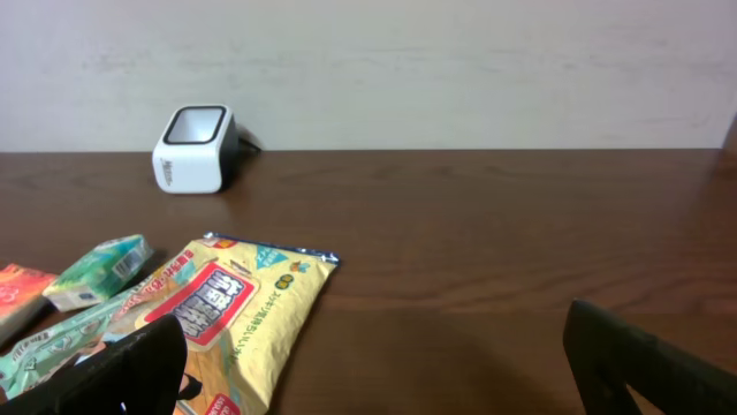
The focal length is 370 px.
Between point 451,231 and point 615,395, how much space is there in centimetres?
33.5

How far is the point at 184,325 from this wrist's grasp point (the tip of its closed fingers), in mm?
187

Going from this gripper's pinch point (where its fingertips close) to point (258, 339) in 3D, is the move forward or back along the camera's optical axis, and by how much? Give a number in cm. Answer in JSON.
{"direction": "forward", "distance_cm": 16.1}

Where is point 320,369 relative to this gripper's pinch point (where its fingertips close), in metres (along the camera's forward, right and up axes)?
(0.174, -0.032, -0.083)

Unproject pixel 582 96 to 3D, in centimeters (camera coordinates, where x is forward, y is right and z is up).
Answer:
(56.5, 33.1, 16.7)

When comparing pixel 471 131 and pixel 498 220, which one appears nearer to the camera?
pixel 498 220

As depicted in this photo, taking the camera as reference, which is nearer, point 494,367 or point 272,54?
point 494,367

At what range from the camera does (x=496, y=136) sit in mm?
601

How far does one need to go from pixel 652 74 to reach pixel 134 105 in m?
0.79

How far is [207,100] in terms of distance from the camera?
0.58 metres

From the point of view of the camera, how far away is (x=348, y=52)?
53.9 centimetres

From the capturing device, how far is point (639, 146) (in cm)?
60.4

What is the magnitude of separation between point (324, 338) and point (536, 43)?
19.48 inches

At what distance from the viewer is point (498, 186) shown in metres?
0.50

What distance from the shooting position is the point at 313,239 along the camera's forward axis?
40.6cm

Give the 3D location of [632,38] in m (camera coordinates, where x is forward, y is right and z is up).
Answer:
(0.524, 0.379, 0.237)

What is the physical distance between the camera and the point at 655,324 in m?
0.30

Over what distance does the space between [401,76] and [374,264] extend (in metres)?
0.32

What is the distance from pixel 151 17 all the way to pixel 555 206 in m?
0.60

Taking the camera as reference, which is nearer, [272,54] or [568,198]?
[568,198]

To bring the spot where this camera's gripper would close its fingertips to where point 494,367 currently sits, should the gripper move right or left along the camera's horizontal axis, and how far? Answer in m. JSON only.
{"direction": "right", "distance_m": 0.093}

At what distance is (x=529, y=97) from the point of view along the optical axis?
568mm

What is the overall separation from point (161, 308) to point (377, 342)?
0.505ft

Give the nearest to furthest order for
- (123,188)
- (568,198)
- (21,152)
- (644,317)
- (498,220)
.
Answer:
(644,317) → (498,220) → (568,198) → (123,188) → (21,152)

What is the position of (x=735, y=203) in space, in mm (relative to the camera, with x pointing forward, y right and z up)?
(450, 450, 3)

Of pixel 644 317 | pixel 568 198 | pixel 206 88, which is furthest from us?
pixel 206 88

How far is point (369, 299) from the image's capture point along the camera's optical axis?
328mm
